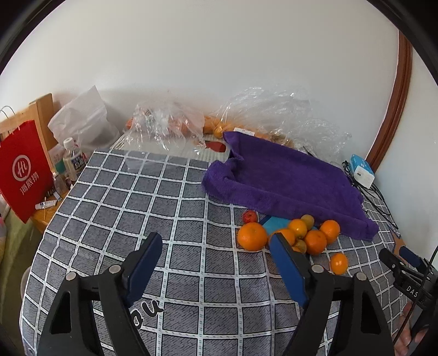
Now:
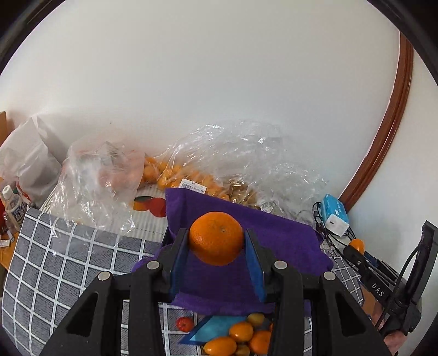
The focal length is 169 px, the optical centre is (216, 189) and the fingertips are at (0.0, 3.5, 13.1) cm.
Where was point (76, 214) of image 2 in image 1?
[148, 147]
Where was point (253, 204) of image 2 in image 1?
[292, 147]
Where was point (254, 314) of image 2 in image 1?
[306, 216]
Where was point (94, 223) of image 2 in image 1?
[166, 151]
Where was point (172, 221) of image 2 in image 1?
[233, 148]
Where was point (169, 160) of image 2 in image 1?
[222, 114]
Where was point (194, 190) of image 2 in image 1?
[245, 133]
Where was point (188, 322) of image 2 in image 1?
[253, 213]
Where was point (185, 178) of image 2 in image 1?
[236, 127]
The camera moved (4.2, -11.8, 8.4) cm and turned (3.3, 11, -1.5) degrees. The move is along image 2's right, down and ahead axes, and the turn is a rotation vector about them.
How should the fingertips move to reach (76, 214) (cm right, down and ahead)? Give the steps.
Match in image 1: (148, 147)
Lens distortion: too large to triangulate
Depth by eye ≈ 21.0 cm
Right of the camera ≈ -23.7 cm
Down from the camera ≈ 4.2 cm
From the fingertips = (right, down, depth) − fingertips = (-23.7, 4.2, 21.0) − (0.0, 3.5, 13.1) = (-23.7, 0.7, 7.9) cm
Would the fingertips close on that exact spot? no
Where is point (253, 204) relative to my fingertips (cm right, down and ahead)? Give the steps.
Match in image 1: (292, 147)
Lens distortion: too large to triangulate
Depth by eye ≈ 36.9 cm
Right of the camera ≈ 8.3 cm
Down from the camera ≈ 3.2 cm
From the fingertips = (right, down, depth) − fingertips = (8.3, 3.2, 36.9) − (0.0, 3.5, 13.1) = (8.3, -0.3, 23.8) cm
Would the fingertips close on that exact spot? no
